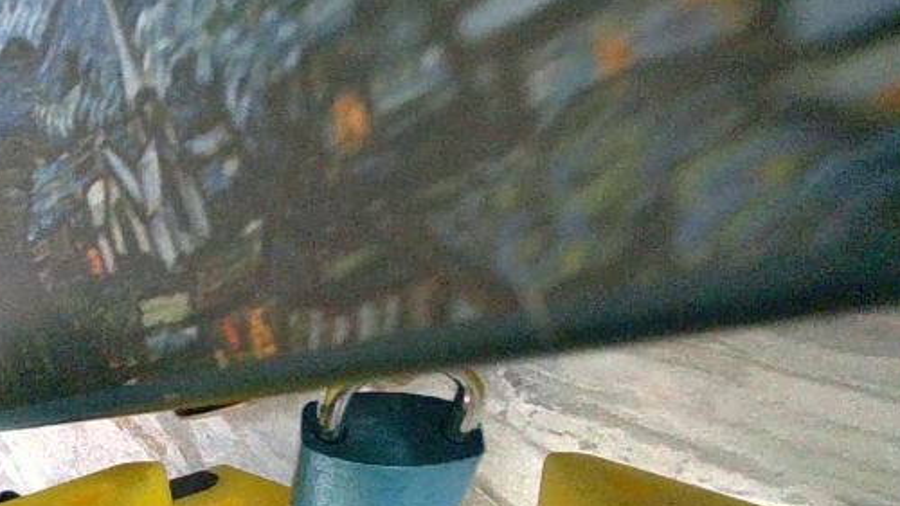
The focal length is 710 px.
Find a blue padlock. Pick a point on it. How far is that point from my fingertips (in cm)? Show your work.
Where the fingertips would meet: pixel (355, 493), depth ≈ 9.3 cm
Blue padlock: pixel (387, 460), depth ≈ 10.0 cm
Ahead = object depth - fingertip depth = 10.0 - 9.3 = 0.7 cm
Right of the fingertips ≈ 0.5 cm
Down from the fingertips ≈ -0.2 cm
Total distance = √(ahead² + right² + down²) = √(0.7² + 0.5² + (-0.2)²) = 0.9 cm
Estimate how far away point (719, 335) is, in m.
0.10
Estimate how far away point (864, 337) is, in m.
0.09
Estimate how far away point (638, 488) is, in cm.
8.0
